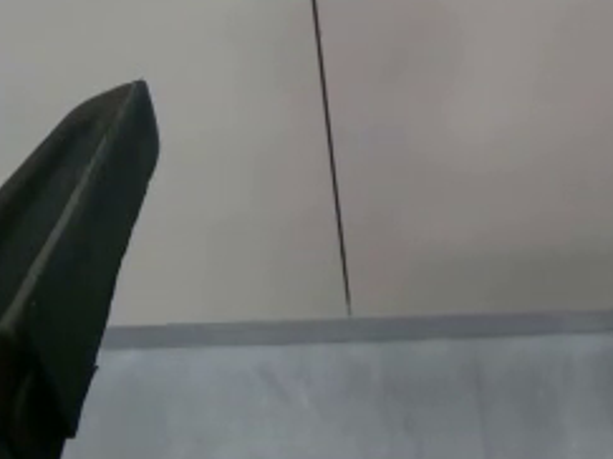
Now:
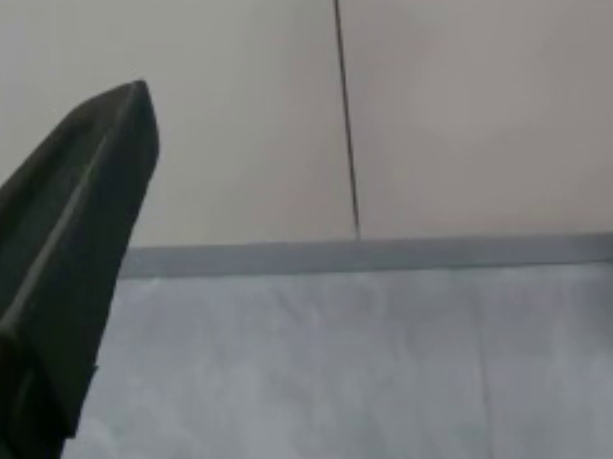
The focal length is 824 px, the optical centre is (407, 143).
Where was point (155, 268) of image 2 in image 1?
[130, 341]
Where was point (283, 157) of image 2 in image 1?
[266, 235]
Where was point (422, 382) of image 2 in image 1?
out of view
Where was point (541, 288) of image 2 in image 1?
[549, 360]
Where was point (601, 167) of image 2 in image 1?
out of view
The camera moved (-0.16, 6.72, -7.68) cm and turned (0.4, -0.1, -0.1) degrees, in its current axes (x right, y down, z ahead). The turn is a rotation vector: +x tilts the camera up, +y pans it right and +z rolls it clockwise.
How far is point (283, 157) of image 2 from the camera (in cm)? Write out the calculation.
Match in image 1: (266, 235)
Lens distortion: small
Corrected for the turn = (266, 235) rotated by (-0.4, 0.1, 0.1) degrees = (267, 241)
Shift in y = 241 − 157 = 84 px
Pixels from centre = 241 − 143 = 98 px
Depth = (focal length × move down − pixels from centre × move ahead) ÷ shift = (824 × 6.72 − 98 × (-7.68)) ÷ 84 = (5537.28 − (-752.64)) ÷ 84 = 6289.92 ÷ 84 = 74.9 cm
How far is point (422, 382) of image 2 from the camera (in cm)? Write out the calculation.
Match in image 1: out of view, so can't triangulate
Depth ≈ 84.1 cm
